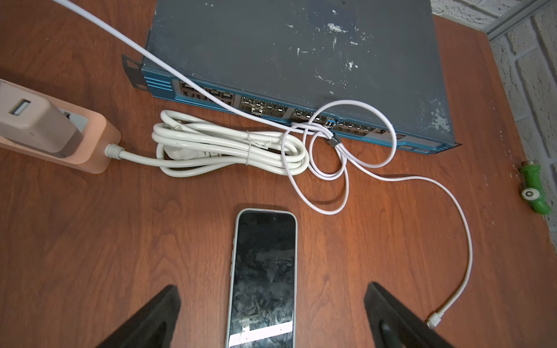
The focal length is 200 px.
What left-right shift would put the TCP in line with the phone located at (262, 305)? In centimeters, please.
Roughly 1.3 cm to the left.

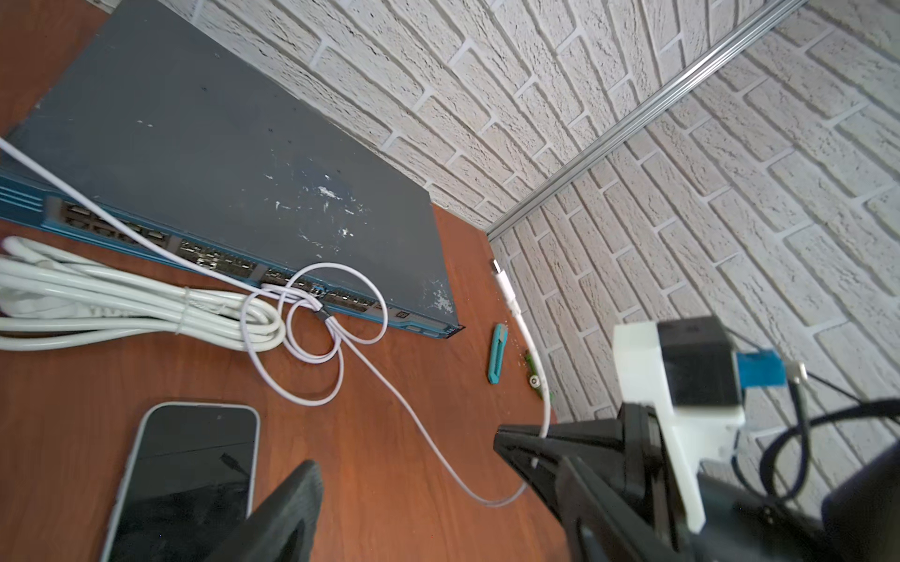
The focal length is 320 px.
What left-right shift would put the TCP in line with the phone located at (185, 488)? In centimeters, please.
Roughly 17.1 cm to the left.

